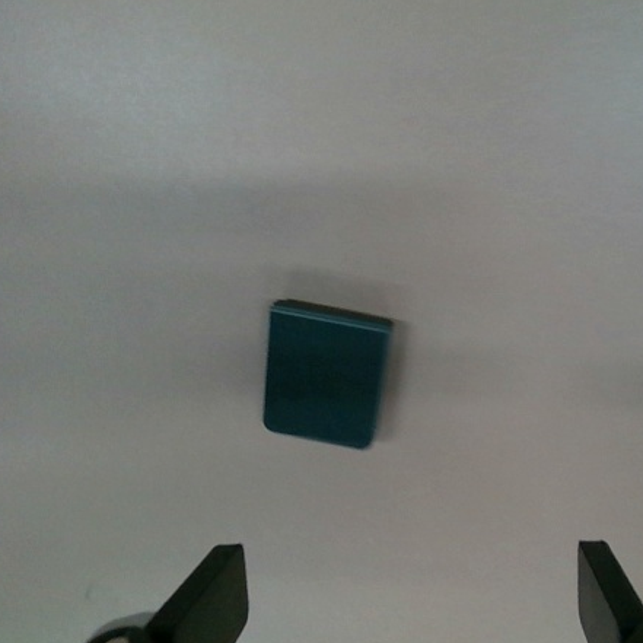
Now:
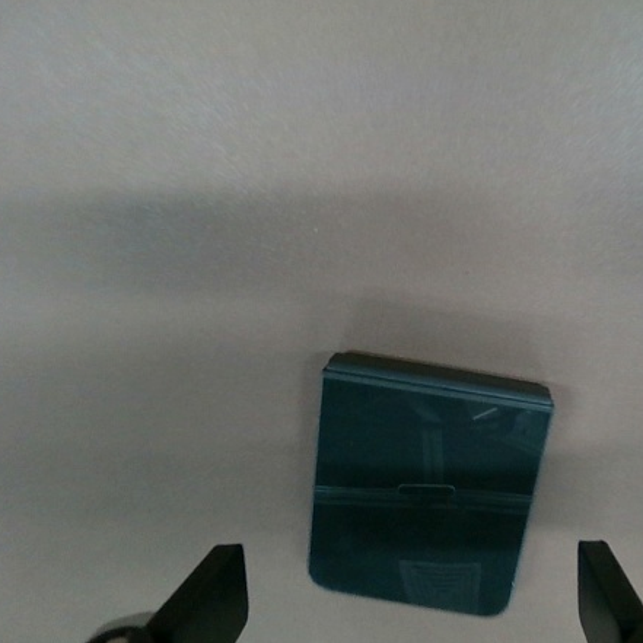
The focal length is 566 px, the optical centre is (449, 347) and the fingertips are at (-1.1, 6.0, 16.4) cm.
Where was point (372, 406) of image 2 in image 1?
[298, 328]
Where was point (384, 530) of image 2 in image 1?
[305, 395]
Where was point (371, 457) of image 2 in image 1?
[298, 357]
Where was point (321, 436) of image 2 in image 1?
[270, 346]
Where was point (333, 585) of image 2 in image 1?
[276, 426]
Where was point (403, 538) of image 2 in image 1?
[314, 400]
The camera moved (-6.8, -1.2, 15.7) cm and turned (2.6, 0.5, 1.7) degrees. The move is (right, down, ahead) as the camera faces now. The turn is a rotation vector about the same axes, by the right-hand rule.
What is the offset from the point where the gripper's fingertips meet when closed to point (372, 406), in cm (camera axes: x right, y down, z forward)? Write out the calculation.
Same point in image 1: (298, 328)
Lens distortion: small
With the camera's turn undone = (298, 328) rotated by (-2.6, -0.5, -1.7) degrees = (293, 358)
Disparity in x = 293 - 372 = -79 px
Pixels from centre = 293 - 449 = -156 px
Depth = (focal length * move right - pixels from centre * move ahead) / disparity = (566 * (-6.8) - (-156) * 15.7) / (-79) = (-3848.8 - (-2449.2)) / (-79) = -1399.6 / (-79) = 17.7 cm
Right of the camera = (x - centre x) * depth / focal length = (372 - 449) * 17.7 / 566 = -2.4 cm
Down from the camera = (y - centre y) * depth / focal length = (406 - 347) * 17.7 / 566 = 1.8 cm
From the fingertips = (right, down, depth) - fingertips = (-2.4, 1.8, 17.7) - (-1.1, 6.0, 16.4) = (-1.3, -4.2, 1.3) cm
If I closed now, would that point be between the fingertips? no
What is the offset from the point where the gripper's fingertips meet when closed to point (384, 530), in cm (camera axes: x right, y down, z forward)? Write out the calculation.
Same point in image 1: (305, 395)
Lens distortion: small
With the camera's turn undone = (305, 395) rotated by (-2.6, -0.5, -1.7) degrees = (301, 425)
Disparity in y = 425 - 530 = -105 px
Pixels from centre = 425 - 347 = 78 px
Depth = (focal length * move down - pixels from centre * move ahead) / disparity = (566 * (-1.2) - 78 * 15.7) / (-105) = (-679.2 - 1224.6) / (-105) = -1903.8 / (-105) = 18.1 cm
Right of the camera = (x - centre x) * depth / focal length = (384 - 449) * 18.1 / 566 = -2.1 cm
Down from the camera = (y - centre y) * depth / focal length = (530 - 347) * 18.1 / 566 = 5.9 cm
From the fingertips = (right, down, depth) - fingertips = (-2.1, 5.9, 18.1) - (-1.1, 6.0, 16.4) = (-1.0, -0.1, 1.7) cm
If I closed now, would that point be between the fingertips? no
